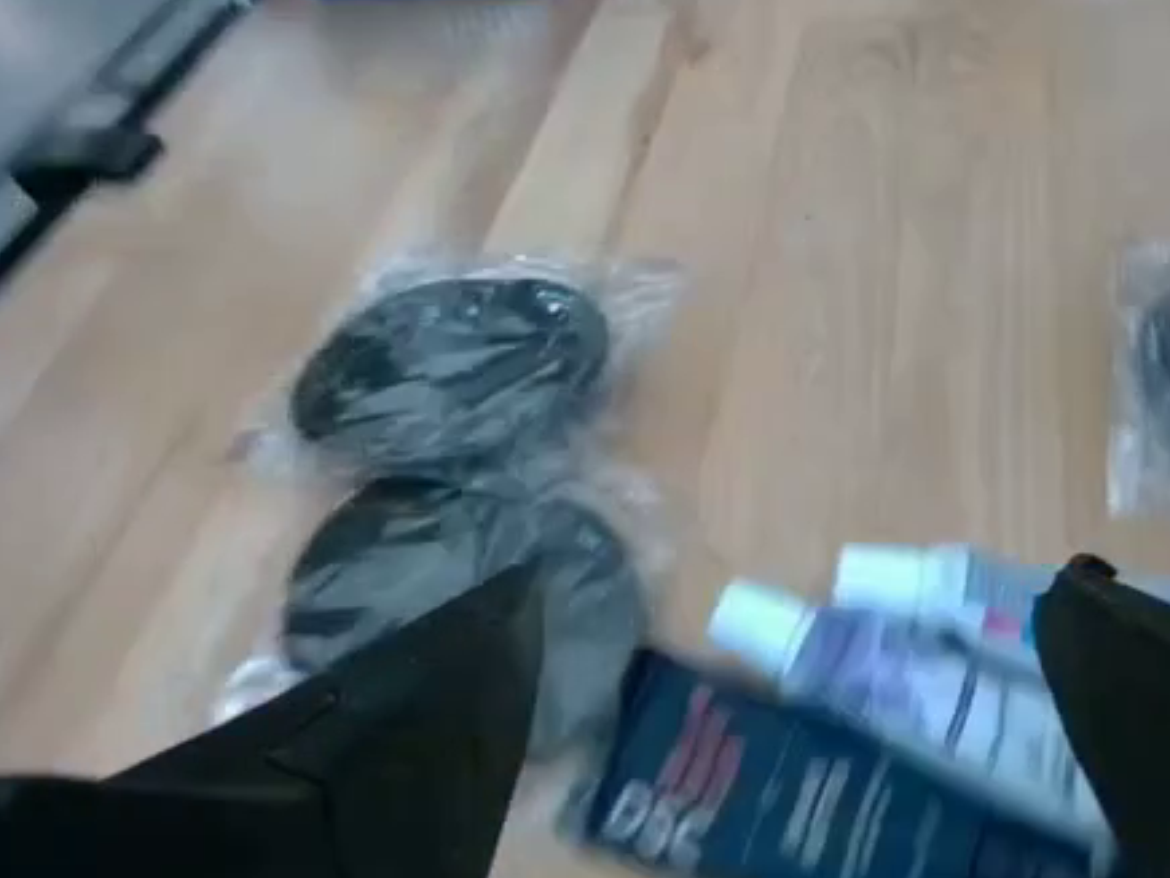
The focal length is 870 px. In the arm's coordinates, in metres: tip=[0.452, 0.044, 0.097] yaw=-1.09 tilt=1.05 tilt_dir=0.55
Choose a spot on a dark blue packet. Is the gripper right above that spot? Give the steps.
Dark blue packet: pixel (776, 796)
Going straight down, the gripper lands at: (801, 792)
Offset right in the image ~ -0.004 m
Offset up in the image ~ 0.000 m
Image right, in the arm's axes = (cos(yaw), sin(yaw)) = (cos(-1.09), sin(-1.09)) = (0.462, -0.887)
Image up, in the arm's axes = (-sin(yaw), cos(yaw)) = (0.887, 0.462)
Move = offset right * image right + offset up * image up = -0.004 * (0.462, -0.887) + 0.000 * (0.887, 0.462) = (-0.002, 0.004) m
Goal = tip + move = (0.452, 0.044) + (-0.002, 0.004) = (0.450, 0.048) m
Distance to move = sqrt((-0.002)**2 + 0.004**2) = 0.004 m
Lined up (within 0.02 m)? 0.004 < 0.02, so yes
